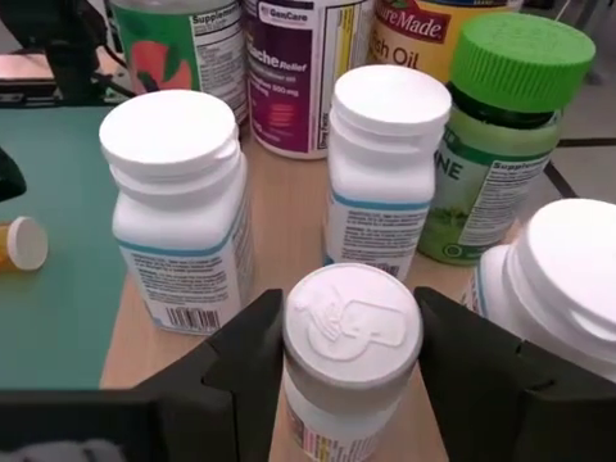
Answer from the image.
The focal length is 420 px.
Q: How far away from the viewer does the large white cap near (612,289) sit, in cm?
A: 8.8 cm
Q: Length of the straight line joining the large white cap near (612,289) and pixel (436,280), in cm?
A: 10.1 cm
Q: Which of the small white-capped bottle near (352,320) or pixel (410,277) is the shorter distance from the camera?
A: the small white-capped bottle near (352,320)
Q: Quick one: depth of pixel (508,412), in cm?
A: 6.2 cm
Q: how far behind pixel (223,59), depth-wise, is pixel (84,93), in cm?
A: 31.2 cm
